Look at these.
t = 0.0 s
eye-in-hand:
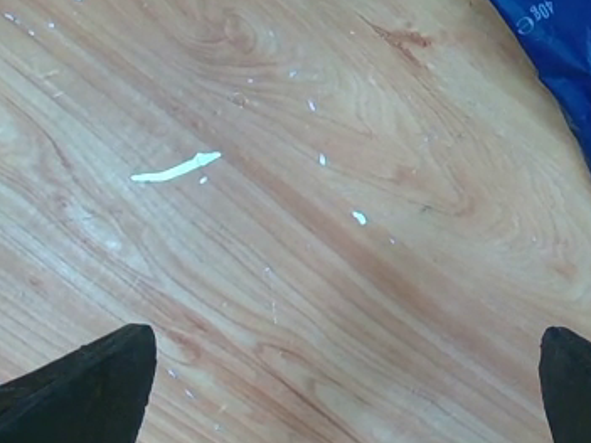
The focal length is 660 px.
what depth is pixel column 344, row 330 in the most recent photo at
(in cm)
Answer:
25.2 cm
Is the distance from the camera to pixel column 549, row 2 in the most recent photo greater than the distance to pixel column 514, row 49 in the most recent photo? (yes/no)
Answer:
no
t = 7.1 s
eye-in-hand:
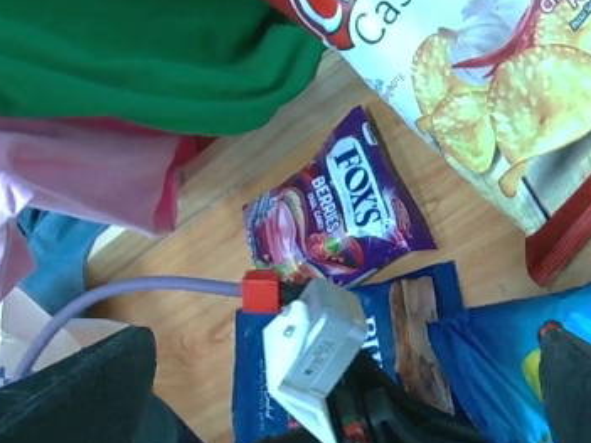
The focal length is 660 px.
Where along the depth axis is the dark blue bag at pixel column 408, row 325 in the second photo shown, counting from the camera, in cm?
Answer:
44.2 cm
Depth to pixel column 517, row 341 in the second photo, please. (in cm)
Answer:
36.3 cm
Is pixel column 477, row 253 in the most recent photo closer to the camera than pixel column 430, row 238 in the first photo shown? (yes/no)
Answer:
no
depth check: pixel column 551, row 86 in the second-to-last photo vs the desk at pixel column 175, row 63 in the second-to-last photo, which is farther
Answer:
the desk at pixel column 175, row 63 in the second-to-last photo
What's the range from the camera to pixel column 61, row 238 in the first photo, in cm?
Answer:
25.6 cm
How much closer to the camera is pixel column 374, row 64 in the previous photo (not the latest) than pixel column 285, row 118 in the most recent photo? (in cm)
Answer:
29.4 cm
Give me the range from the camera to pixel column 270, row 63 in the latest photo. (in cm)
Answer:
49.7 cm
